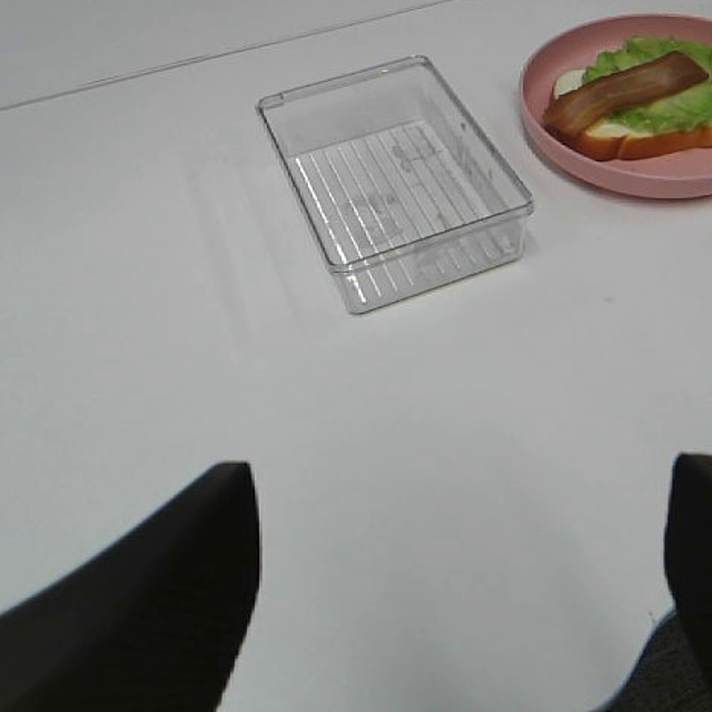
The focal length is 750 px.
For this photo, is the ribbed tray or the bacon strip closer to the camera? the ribbed tray
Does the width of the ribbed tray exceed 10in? no
